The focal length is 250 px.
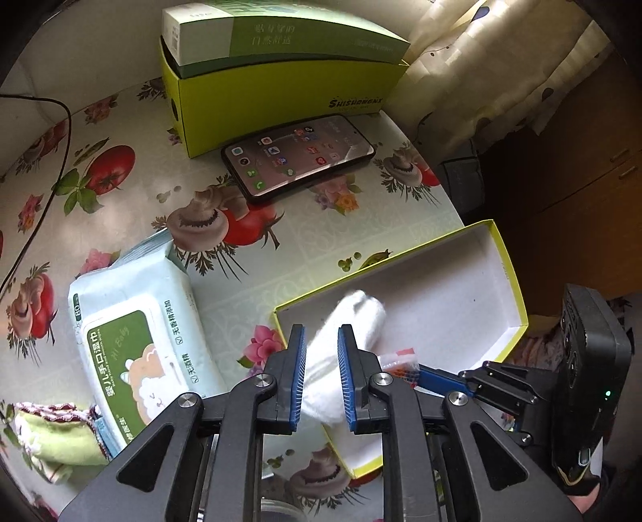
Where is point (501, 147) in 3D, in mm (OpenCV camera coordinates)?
(635, -424, 608)

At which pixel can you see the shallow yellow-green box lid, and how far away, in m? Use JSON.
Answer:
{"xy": [455, 294], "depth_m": 0.244}

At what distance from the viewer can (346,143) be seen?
0.834ft

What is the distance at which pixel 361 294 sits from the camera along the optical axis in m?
0.18

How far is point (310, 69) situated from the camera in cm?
17.6

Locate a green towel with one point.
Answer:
(56, 442)

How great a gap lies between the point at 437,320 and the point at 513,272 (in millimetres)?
136

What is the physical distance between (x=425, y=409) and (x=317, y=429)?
0.476ft

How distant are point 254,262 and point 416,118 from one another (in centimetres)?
32.5

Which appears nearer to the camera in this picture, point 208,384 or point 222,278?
point 208,384

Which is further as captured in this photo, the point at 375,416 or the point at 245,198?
the point at 245,198

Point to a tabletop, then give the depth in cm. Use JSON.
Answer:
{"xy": [321, 241], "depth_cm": 22.3}

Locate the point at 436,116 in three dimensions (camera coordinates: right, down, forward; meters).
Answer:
(0.205, -0.267, 0.335)

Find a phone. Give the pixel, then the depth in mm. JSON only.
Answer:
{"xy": [299, 157], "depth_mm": 231}

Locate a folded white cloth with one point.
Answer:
(353, 321)

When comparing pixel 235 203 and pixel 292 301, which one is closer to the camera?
pixel 292 301

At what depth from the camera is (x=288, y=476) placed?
0.515 feet

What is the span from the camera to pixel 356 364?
0.09 meters

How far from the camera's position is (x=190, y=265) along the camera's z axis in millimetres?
184

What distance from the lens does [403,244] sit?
0.818ft

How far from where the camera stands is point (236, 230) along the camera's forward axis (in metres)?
0.20

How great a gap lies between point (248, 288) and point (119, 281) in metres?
0.10
